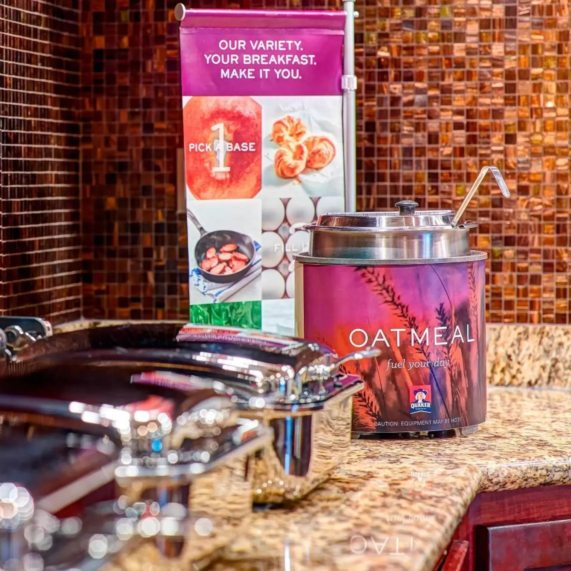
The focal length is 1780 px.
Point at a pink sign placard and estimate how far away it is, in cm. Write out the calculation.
Location: (263, 53)
Endpoints: (182, 55), (341, 51)
Size in the image = sqrt((341 - 182)^2 + (55 - 51)^2) = 159 px
True size: about 27.9 cm
Distance = focal length * true size / size in the image = 1780 * 27.9 / 159 = 312.3 cm
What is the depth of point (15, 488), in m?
1.823
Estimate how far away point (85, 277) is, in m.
3.606
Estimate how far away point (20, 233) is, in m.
3.250
